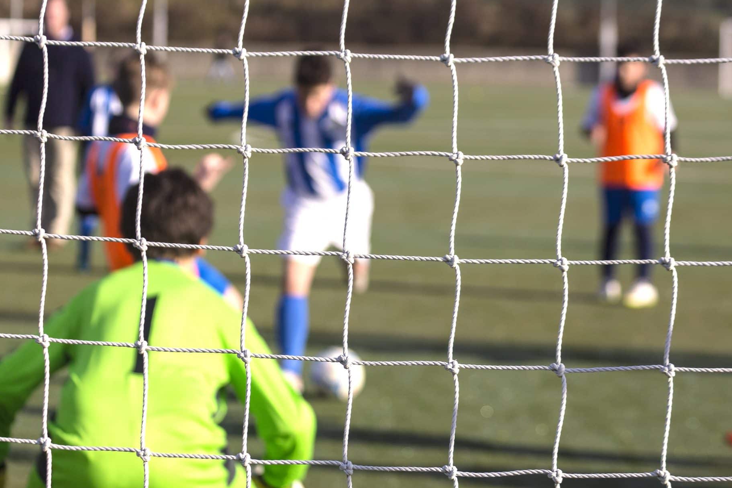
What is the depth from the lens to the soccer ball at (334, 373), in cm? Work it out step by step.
Edge pixels: (310, 373), (365, 373)
Actual size parallel to the image plane ≈ 27.0 cm
Size in pixels = 365 − 310 = 55 px
Focal length ≈ 2230 px
Depth = focal length × actual size / size in pixels = 2230 × 27.0 / 55 = 1094.7 cm
